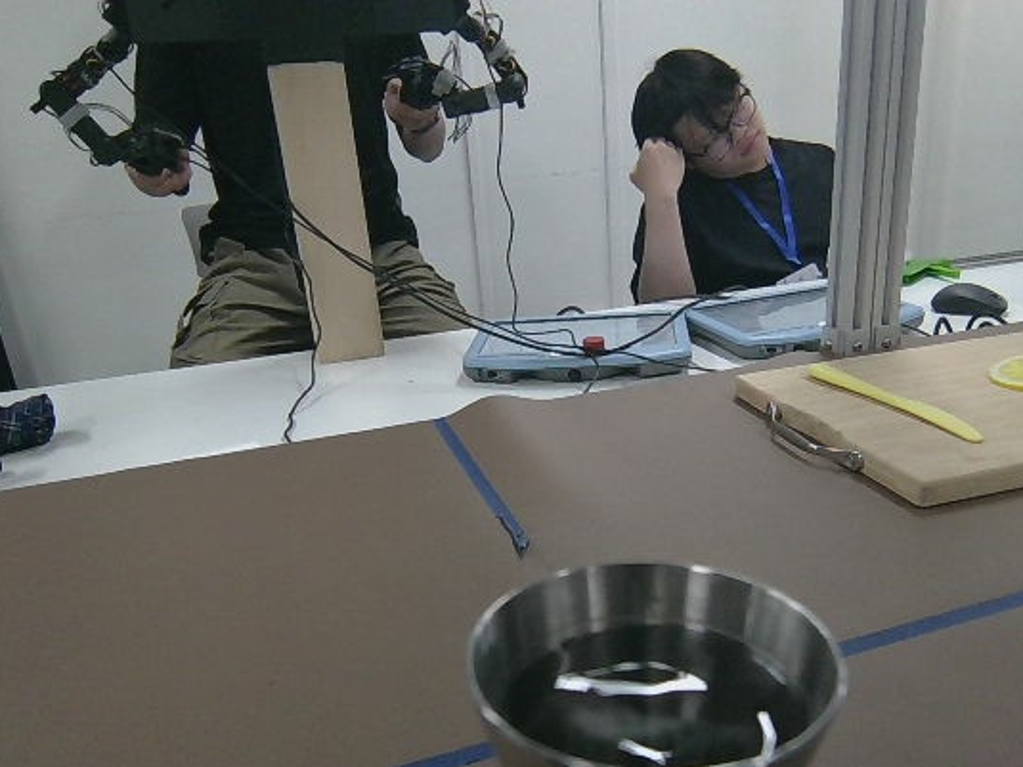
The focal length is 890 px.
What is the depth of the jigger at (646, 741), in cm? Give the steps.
Actual size ~ 6.8 cm
Edges: (492, 741), (817, 741)
Size in pixels = 817 - 492 = 325 px
Distance = focal length * actual size / size in pixels = 890 * 6.8 / 325 = 18.6 cm
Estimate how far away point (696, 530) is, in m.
0.523
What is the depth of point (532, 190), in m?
2.624
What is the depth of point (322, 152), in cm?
118.5
